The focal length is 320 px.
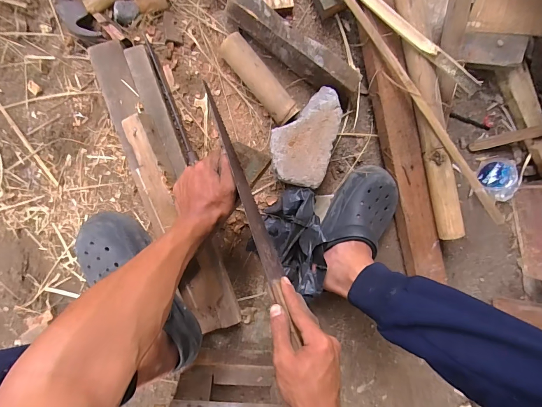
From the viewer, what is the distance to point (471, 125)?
70.0 cm

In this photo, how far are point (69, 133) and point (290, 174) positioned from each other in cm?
43.3

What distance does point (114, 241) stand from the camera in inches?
18.19

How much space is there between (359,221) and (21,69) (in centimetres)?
68.8

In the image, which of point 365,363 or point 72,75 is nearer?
point 72,75

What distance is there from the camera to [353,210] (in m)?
0.601

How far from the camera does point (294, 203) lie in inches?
23.45

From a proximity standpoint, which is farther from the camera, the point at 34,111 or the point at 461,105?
the point at 461,105

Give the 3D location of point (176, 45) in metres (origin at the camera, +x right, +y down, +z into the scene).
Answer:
(-0.181, -0.302, 0.610)

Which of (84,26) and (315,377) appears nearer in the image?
(315,377)

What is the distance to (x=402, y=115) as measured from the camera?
0.621 meters

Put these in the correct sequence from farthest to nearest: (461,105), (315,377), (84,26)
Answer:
(461,105) > (84,26) > (315,377)

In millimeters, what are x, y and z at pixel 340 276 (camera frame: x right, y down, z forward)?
(121, 126, 566)

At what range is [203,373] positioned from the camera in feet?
1.943

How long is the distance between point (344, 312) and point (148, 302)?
503 mm

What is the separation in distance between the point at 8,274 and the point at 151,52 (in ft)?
1.714

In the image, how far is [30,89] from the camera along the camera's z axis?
22.98 inches

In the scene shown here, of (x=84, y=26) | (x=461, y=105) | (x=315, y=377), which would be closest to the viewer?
(x=315, y=377)

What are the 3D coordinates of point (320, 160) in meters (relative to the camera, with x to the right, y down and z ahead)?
(0.088, -0.078, 0.585)

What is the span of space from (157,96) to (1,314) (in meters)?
0.536

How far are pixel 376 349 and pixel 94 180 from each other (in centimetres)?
68.5

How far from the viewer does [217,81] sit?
621 millimetres

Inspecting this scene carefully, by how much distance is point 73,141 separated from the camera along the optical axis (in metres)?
0.610
